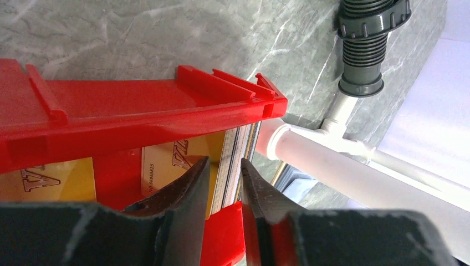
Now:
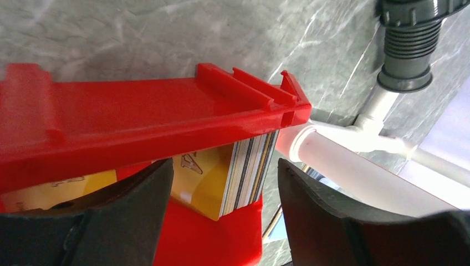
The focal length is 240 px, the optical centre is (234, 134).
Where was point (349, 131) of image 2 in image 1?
[317, 133]
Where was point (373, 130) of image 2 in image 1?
[337, 133]
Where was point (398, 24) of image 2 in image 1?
[353, 36]
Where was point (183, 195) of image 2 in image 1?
hidden
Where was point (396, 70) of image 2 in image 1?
[353, 76]
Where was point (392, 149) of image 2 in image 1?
[354, 152]
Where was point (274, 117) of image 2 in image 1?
[257, 108]
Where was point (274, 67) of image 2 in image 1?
[248, 72]
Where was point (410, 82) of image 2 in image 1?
[366, 88]
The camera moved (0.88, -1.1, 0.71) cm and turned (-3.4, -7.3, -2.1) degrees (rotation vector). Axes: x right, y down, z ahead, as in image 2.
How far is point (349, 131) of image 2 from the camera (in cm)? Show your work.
In image 1: (317, 133)
Lens distortion: small
With the camera's turn undone = (317, 133) rotated by (3.4, 7.3, 2.1) degrees = (353, 122)
Parallax in y = 122 − 131 = -9 px, too small to triangulate
Estimated depth ≈ 29.4 cm
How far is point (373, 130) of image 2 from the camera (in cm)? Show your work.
In image 1: (337, 133)
Lens distortion: small
With the camera's turn undone = (337, 133) rotated by (3.4, 7.3, 2.1) degrees = (376, 123)
Parallax in y = 123 − 130 = -7 px, too small to triangulate
Estimated depth ≈ 31.9 cm
